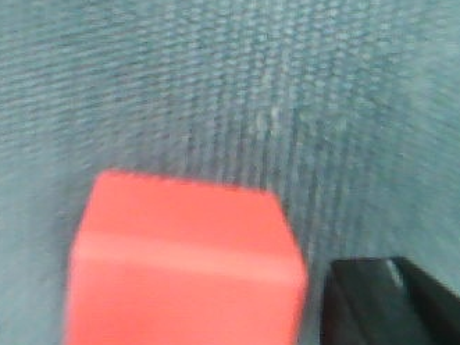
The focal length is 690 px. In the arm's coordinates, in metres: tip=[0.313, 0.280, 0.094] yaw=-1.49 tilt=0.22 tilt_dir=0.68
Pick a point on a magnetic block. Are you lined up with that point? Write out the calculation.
Magnetic block: pixel (181, 337)
Where the gripper would land: (147, 290)
Gap right in the image ≈ 0.007 m
Gap up in the image ≈ 0.001 m
Image right, in the arm's axes = (cos(yaw), sin(yaw)) = (cos(-1.49), sin(-1.49)) = (0.081, -0.997)
Image up, in the arm's axes = (-sin(yaw), cos(yaw)) = (0.997, 0.081)
Move = gap right × image right + gap up × image up = 0.007 × (0.081, -0.997) + 0.001 × (0.997, 0.081) = (0.002, -0.007) m
Target = tip + move = (0.313, 0.280) + (0.002, -0.007) = (0.315, 0.273) m
Distance to move = √(0.002² + (-0.007)²) = 0.007 m
Lined up (within 0.02 m)? 0.007 < 0.02, so yes
